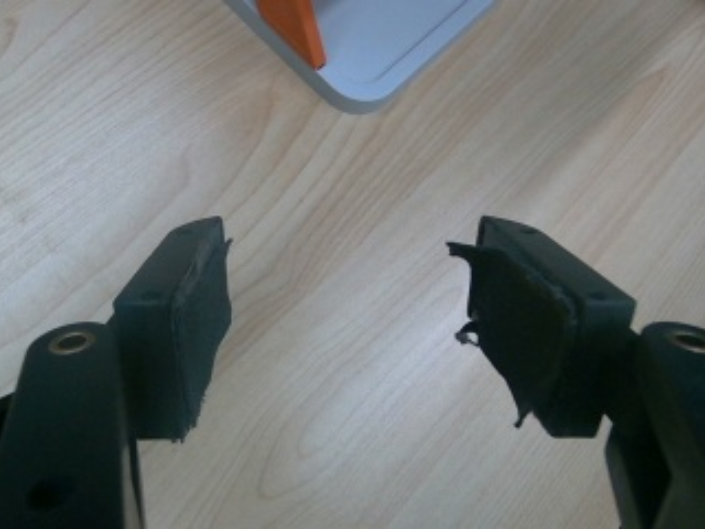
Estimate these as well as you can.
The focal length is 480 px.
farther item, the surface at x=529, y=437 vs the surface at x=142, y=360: The surface at x=529, y=437
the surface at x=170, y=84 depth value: 0.213 m
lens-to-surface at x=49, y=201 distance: 0.188 m
